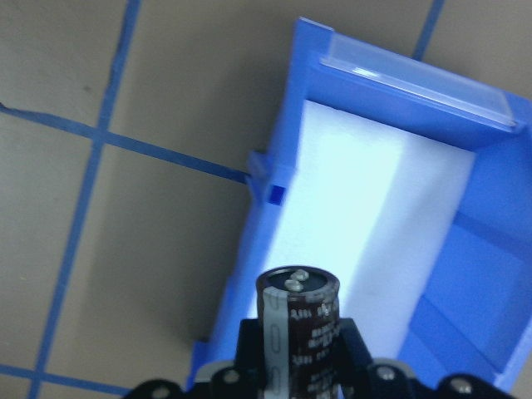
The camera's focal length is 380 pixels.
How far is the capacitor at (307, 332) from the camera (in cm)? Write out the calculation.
Physical size: about 2.7 cm
Edges: (263, 332), (338, 332)
Apparent size = 338 - 263 = 75 px
Distance = focal length * physical size / apparent size = 380 * 2.7 / 75 = 13.7 cm
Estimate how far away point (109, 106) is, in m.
0.315
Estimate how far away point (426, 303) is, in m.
0.374
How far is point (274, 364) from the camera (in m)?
0.133
